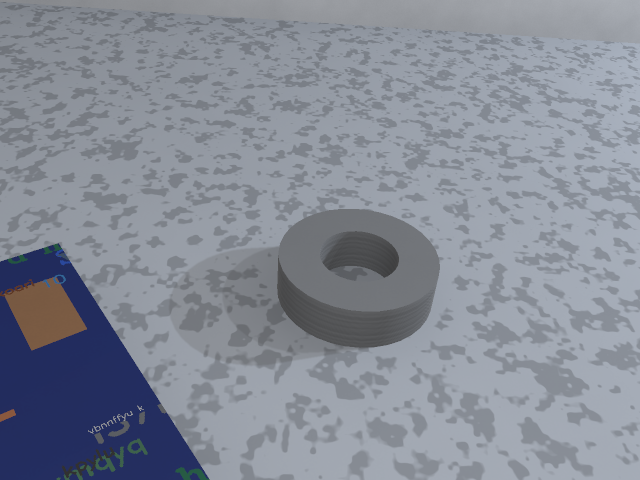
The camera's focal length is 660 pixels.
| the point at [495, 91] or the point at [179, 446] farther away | the point at [495, 91] |
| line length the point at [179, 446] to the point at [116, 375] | 4 cm |
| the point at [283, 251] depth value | 26 cm |
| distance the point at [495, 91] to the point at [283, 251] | 25 cm |
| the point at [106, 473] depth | 19 cm |
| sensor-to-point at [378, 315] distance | 24 cm |
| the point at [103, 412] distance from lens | 20 cm |
